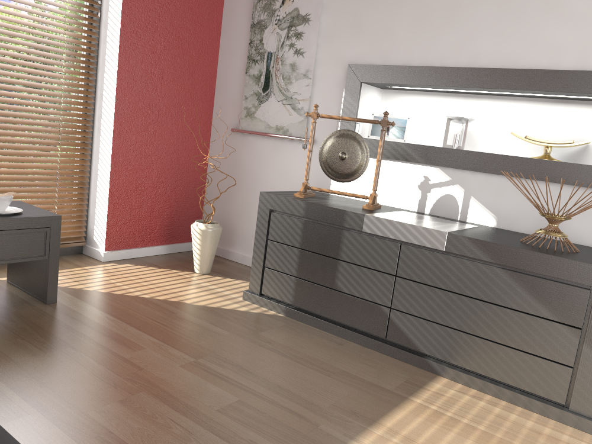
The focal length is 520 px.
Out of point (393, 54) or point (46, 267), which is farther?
point (393, 54)

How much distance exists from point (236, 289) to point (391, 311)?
3.43 ft

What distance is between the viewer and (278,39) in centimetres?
336

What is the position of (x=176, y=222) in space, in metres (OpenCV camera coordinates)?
(-0.84, 0.00, 3.71)

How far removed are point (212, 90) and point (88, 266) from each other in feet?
4.87

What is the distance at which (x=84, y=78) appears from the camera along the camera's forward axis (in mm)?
3164

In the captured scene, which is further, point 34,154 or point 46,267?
point 34,154

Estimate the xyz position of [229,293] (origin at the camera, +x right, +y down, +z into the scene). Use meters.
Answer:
(-0.38, 0.40, 2.98)

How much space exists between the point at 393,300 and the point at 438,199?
0.71 m

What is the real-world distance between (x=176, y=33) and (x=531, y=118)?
2.21 m

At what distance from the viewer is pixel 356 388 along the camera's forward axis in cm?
202

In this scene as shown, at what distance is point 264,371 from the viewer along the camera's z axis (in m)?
2.06

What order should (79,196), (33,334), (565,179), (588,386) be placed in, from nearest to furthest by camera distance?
(588,386), (33,334), (565,179), (79,196)

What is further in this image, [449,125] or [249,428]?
[449,125]

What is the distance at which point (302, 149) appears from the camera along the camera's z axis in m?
3.31

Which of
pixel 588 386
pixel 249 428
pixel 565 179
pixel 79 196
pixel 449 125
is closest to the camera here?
pixel 249 428

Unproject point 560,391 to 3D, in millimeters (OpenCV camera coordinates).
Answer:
(991, 633, 1964)

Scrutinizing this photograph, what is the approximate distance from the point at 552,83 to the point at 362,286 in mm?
1284

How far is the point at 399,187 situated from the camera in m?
2.92

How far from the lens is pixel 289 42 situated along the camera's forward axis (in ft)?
10.9

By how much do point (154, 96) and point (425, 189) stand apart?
1.80 meters

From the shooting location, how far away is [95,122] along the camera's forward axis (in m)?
3.28

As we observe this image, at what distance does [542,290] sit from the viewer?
1.98 m
